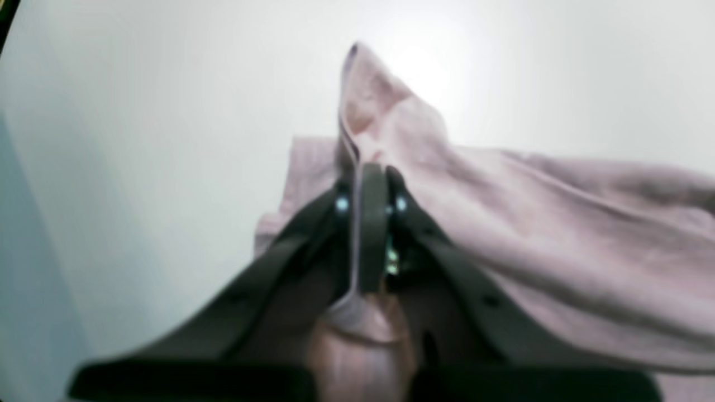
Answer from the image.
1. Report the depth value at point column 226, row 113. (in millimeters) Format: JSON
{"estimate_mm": 165}
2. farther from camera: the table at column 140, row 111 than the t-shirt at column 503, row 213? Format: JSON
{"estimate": true}
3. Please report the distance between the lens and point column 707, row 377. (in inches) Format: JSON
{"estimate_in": 5.4}
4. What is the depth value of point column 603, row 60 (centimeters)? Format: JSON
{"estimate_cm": 15.9}
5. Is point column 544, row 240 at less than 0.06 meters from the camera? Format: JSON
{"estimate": false}
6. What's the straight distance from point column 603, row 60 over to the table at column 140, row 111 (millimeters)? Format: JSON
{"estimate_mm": 253}
